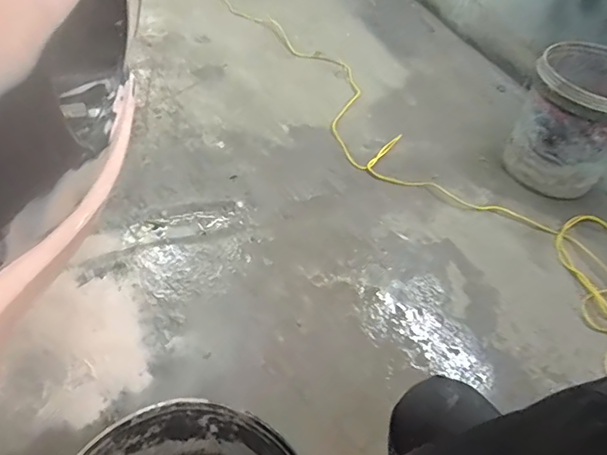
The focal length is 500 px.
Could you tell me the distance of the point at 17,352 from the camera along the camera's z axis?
944 mm

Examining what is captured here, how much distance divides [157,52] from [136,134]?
42.9 cm

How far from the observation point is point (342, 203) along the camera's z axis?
1.354m

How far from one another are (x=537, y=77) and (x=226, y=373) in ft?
3.357

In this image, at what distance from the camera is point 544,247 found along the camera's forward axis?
1.245m

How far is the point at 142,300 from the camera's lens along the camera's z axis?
42.24 inches

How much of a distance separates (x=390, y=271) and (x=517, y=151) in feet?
1.703

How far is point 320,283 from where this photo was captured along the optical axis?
1.140 m

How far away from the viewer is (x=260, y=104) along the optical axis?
1.616 metres

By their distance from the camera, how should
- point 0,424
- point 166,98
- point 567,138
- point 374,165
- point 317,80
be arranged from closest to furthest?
point 0,424 → point 567,138 → point 374,165 → point 166,98 → point 317,80

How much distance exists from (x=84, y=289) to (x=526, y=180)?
1147mm

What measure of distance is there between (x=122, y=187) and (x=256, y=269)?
1.408 ft

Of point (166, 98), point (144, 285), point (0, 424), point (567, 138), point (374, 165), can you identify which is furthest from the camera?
point (166, 98)

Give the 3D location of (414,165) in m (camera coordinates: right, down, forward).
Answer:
(0.323, -0.180, 1.465)

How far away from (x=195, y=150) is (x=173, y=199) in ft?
0.647

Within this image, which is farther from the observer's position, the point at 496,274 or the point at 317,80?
the point at 317,80

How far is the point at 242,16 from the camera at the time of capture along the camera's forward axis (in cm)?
190.7

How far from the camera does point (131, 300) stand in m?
1.074

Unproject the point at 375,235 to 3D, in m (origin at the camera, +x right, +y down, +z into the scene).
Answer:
(0.184, 0.021, 1.278)

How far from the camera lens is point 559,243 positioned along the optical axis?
4.071ft

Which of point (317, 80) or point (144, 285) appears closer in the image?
point (144, 285)

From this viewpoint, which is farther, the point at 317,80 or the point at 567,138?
the point at 317,80

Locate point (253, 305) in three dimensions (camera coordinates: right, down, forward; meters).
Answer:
(-0.109, 0.168, 1.081)
